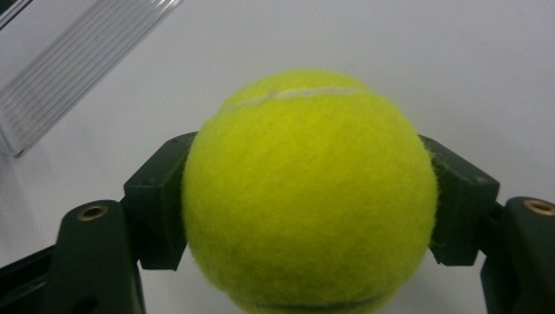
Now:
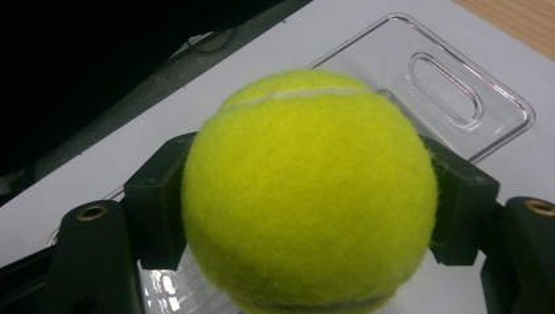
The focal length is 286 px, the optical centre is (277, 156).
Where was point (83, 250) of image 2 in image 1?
on the gripper
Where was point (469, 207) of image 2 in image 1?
on the gripper
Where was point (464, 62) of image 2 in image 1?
out of view
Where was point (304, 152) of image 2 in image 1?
moved
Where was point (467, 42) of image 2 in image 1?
out of view
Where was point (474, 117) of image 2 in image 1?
out of view
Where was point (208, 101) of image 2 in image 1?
out of view
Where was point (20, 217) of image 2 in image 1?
out of view
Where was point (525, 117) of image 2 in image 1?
out of view
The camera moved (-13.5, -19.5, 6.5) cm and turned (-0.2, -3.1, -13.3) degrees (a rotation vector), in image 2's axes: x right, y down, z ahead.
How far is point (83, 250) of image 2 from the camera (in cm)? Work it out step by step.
Same point in image 1: it moves with the camera, so can't triangulate
Estimated depth ≈ 6.0 cm
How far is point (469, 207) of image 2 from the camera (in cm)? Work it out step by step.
Same point in image 1: it moves with the camera, so can't triangulate
Estimated depth ≈ 7.4 cm
